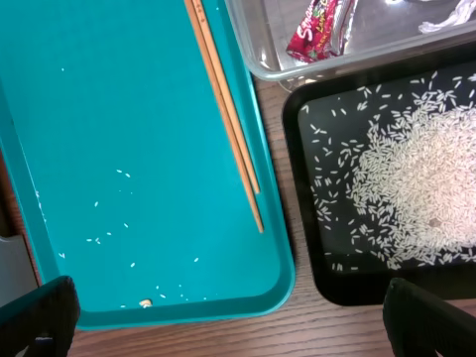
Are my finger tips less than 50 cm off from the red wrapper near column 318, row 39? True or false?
True

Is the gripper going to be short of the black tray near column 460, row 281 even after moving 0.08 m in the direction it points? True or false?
True

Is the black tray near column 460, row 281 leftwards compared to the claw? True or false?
False

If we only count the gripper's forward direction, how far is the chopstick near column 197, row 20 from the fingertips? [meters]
About 0.259 m

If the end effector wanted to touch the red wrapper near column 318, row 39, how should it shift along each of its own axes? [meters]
0.071 m to the right / 0.065 m up / 0.213 m forward

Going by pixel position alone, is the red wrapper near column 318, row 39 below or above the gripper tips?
Above

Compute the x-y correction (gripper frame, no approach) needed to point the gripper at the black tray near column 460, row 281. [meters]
0.193 m to the right / 0.119 m down

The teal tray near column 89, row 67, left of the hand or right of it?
Left

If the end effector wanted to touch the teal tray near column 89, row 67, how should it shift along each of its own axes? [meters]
0.149 m to the left / 0.036 m up / 0.283 m forward

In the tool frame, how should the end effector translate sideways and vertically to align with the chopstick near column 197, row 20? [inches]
1.2 in to the left / 3.2 in up

